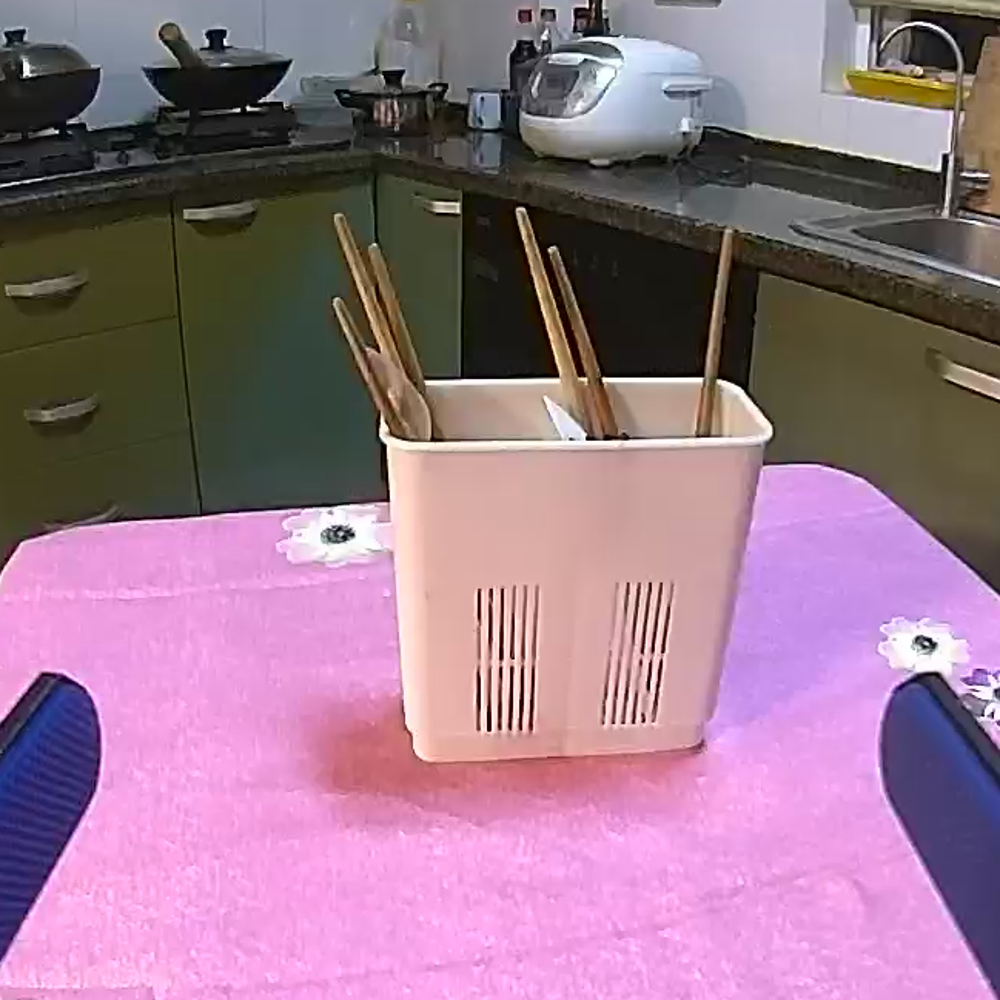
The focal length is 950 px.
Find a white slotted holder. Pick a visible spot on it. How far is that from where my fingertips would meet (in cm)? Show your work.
Where the fingertips would meet: pixel (486, 670), depth ≈ 13.1 cm
White slotted holder: pixel (577, 584), depth ≈ 36.1 cm
Ahead = object depth - fingertip depth = 36.1 - 13.1 = 23.0 cm
Right of the fingertips ≈ 3.5 cm
Down from the fingertips ≈ 2.7 cm
Total distance = √(ahead² + right² + down²) = √(23.0² + 3.5² + 2.7²) = 23.4 cm
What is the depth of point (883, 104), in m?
1.447
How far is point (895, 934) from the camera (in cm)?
30.0
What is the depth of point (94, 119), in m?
1.864
